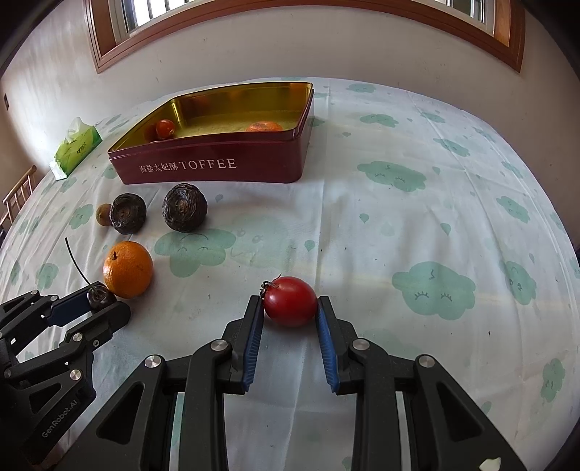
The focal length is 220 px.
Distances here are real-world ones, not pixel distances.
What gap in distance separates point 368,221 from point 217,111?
11.96 inches

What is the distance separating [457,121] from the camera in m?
0.31

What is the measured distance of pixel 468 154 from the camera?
234mm

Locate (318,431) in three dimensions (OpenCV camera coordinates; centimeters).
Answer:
(1.5, 9.7, 8.6)

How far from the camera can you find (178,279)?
14.4cm

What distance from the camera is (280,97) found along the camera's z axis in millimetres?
275

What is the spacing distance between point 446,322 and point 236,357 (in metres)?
0.13

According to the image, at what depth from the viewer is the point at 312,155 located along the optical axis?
0.22 metres

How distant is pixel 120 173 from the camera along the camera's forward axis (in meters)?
0.21

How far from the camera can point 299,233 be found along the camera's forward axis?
0.16m

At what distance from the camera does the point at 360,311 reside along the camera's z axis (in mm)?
125

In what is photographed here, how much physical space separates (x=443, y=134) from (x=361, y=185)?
240 mm

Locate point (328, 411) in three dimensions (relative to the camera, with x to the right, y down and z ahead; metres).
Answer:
(0.020, 0.087, 0.093)

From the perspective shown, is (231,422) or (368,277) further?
(368,277)

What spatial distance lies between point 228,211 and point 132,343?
128 mm

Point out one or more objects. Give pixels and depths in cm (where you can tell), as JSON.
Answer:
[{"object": "wooden chair", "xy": [18, 194]}, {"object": "red cherry tomato", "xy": [290, 306], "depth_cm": 10.7}]

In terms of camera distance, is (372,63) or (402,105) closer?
(402,105)

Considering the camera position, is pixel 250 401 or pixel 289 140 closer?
pixel 250 401
